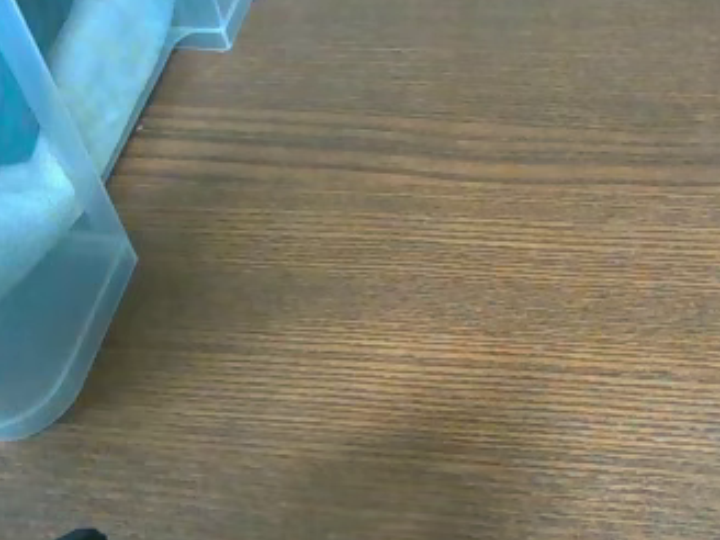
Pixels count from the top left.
1. How much distance separates the camera from point (x=655, y=235) (centimeters)? A rough figure will do.
Relative to the camera, point (x=655, y=235) sits at a depth of 23 cm.
2. Given point (x=290, y=42) and point (x=301, y=394), return the one closer to the camera.
Point (x=290, y=42) and point (x=301, y=394) differ in depth, and the closer of them is point (x=301, y=394).
3. For my depth test, please say which of point (x=598, y=462) and point (x=178, y=315) is the farther object.
Comparing point (x=598, y=462) with point (x=178, y=315), the object at greater depth is point (x=178, y=315).
4. With point (x=187, y=527) as zero, what's the depth of point (x=398, y=257) (centimeters)? A rough figure will do.
The additional distance from the camera to point (x=398, y=257), beyond point (x=187, y=527), is 4 cm.
5. Estimate the true distance between point (x=178, y=315) and point (x=598, y=462). (in centimeters) A rough figure will do.
The straight-line distance between point (x=178, y=315) and point (x=598, y=462) is 14 cm.
6. What distance separates point (x=655, y=235) from point (x=187, y=527) (centimeters)? A rough figure will do.
Point (x=655, y=235) and point (x=187, y=527) are 17 cm apart.
